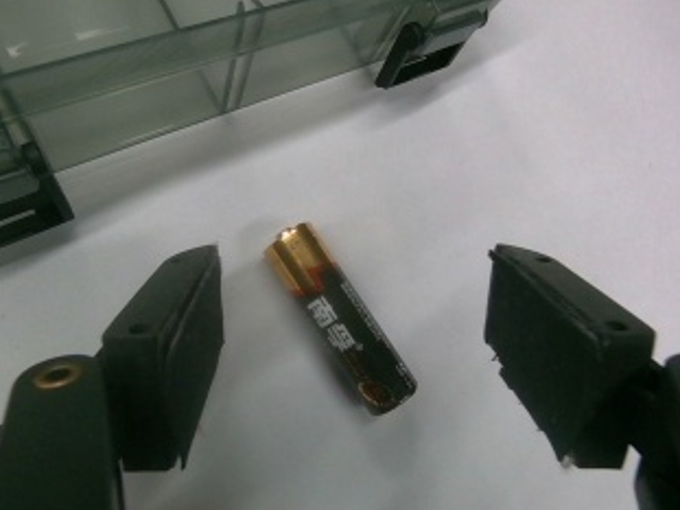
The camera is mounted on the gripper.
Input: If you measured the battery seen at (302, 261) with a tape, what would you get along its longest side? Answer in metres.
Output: approx. 0.05 m
